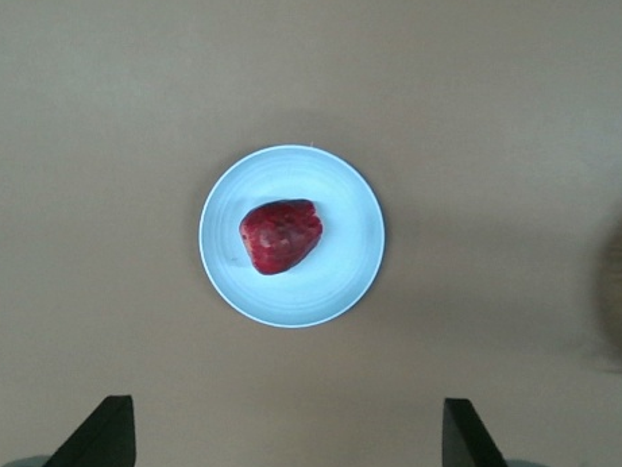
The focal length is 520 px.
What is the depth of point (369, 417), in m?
0.626
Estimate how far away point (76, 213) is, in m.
0.579
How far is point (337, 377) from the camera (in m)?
0.617
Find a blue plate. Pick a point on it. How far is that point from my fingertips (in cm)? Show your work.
Where the fingertips would meet: at (288, 429), depth ≈ 16.4 cm
Blue plate: at (331, 280), depth ≈ 58.7 cm
Forward = object depth − fingertip depth = 58.7 − 16.4 = 42.3 cm
Right of the fingertips ≈ 2.1 cm
Down from the fingertips ≈ -0.8 cm
Total distance = √(forward² + right² + down²) = √(42.3² + 2.1² + (-0.8)²) = 42.4 cm
